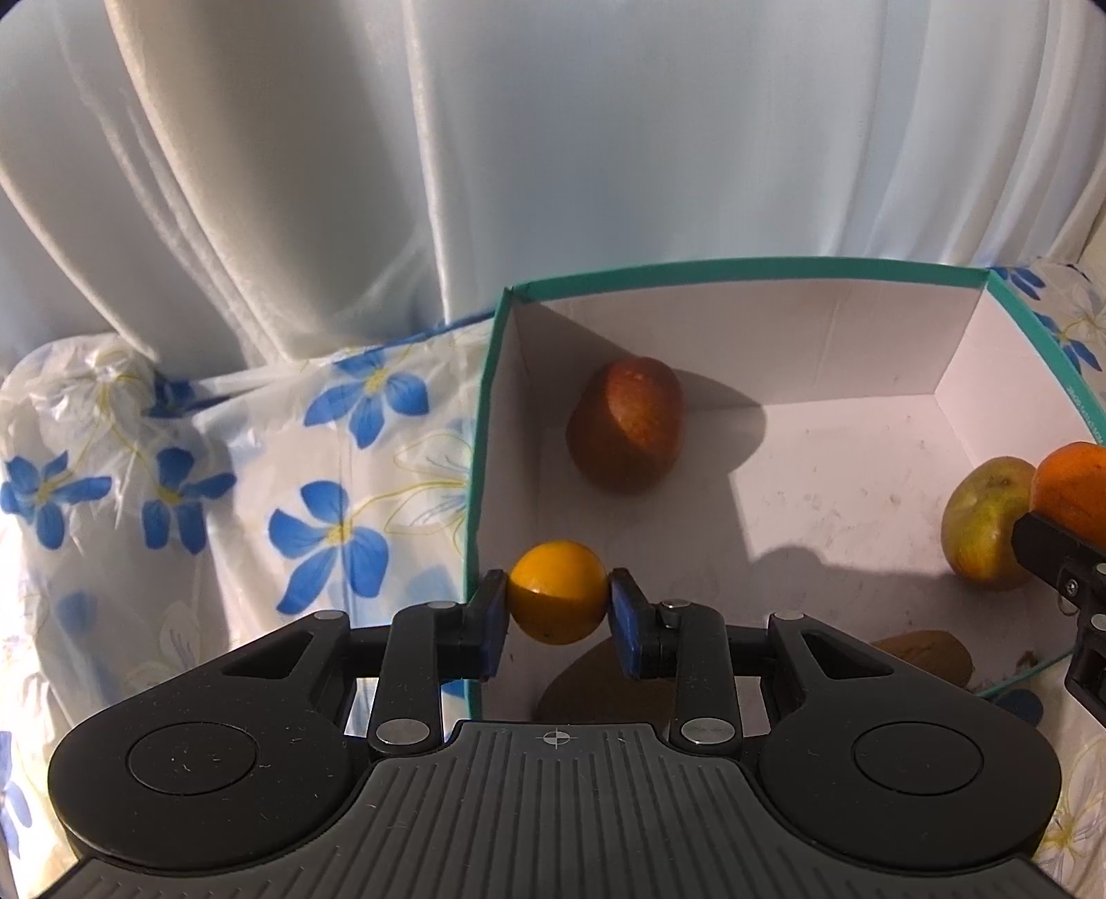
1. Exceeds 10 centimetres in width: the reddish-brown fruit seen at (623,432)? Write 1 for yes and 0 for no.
0
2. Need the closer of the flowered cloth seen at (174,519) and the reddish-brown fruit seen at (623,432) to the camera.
The reddish-brown fruit
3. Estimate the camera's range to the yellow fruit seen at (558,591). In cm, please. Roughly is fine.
13 centimetres
